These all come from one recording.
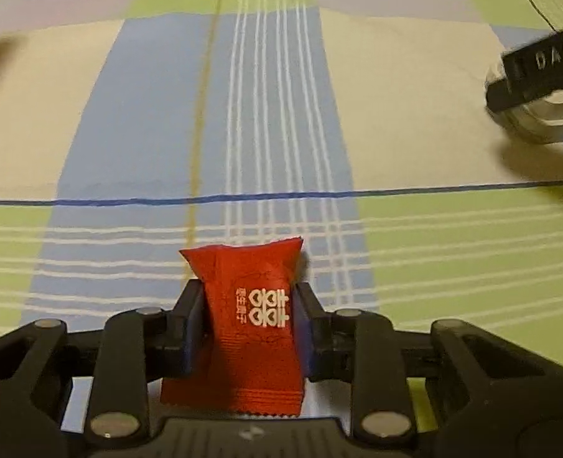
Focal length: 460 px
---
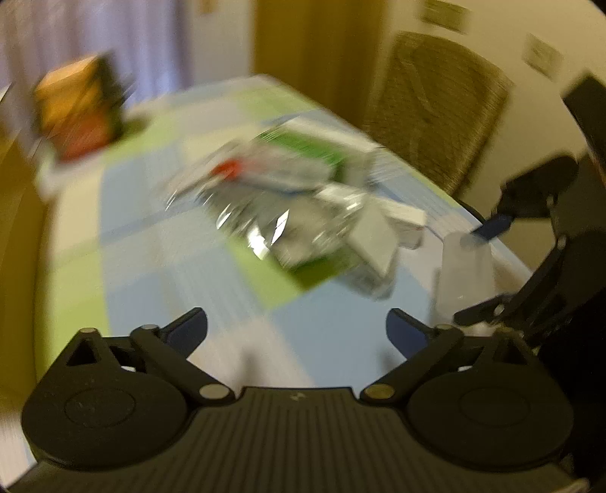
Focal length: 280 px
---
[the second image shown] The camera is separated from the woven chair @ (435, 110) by 70 cm.
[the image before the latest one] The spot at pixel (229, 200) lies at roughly 21 cm from the camera.
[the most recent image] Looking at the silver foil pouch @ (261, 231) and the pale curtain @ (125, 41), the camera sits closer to the silver foil pouch.
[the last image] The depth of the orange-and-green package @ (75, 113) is 32 cm.
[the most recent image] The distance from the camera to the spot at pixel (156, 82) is 120 cm.
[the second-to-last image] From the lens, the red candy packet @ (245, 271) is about 15 cm away.
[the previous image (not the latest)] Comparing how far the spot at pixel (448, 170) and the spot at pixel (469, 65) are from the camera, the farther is the spot at pixel (469, 65).
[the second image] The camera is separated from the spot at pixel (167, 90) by 128 cm.
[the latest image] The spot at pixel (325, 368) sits 21 cm from the camera.
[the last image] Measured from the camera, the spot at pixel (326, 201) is 30 cm away.
